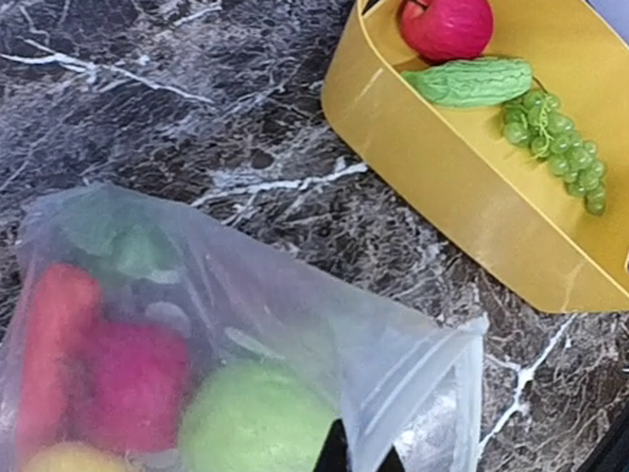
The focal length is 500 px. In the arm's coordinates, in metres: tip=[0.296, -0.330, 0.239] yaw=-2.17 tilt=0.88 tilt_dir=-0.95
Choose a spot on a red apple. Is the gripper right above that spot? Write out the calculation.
Red apple: at (447, 19)
Spot straight below the gripper: (220, 387)
Gap right in the picture ≈ 0.147 m
Gap up in the picture ≈ 0.271 m
Picture right, in the arm's axes = (cos(yaw), sin(yaw)) = (cos(-2.17), sin(-2.17)) = (-0.564, -0.826)
Picture up, in the arm's axes = (-sin(yaw), cos(yaw)) = (0.826, -0.564)
Move = gap right × picture right + gap up × picture up = 0.147 × (-0.564, -0.826) + 0.271 × (0.826, -0.564) = (0.141, -0.274) m
New position = tip + move = (0.296, -0.330) + (0.141, -0.274) = (0.437, -0.604) m
Length of the move = √(0.141² + (-0.274)²) = 0.308 m
Lined up (within 0.02 m)? 0.308 ≥ 0.02, so no
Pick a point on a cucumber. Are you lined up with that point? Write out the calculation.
Cucumber: at (485, 81)
Spot straight below the gripper: (220, 387)
Gap right in the picture ≈ 0.191 m
Gap up in the picture ≈ 0.235 m
Picture right, in the arm's axes = (cos(yaw), sin(yaw)) = (cos(-2.17), sin(-2.17)) = (-0.564, -0.826)
Picture up, in the arm's axes = (-sin(yaw), cos(yaw)) = (0.826, -0.564)
Move = gap right × picture right + gap up × picture up = 0.191 × (-0.564, -0.826) + 0.235 × (0.826, -0.564) = (0.086, -0.290) m
New position = tip + move = (0.296, -0.330) + (0.086, -0.290) = (0.382, -0.620) m
Length of the move = √(0.086² + (-0.290)²) = 0.302 m
Lined up (within 0.02 m)? 0.302 ≥ 0.02, so no
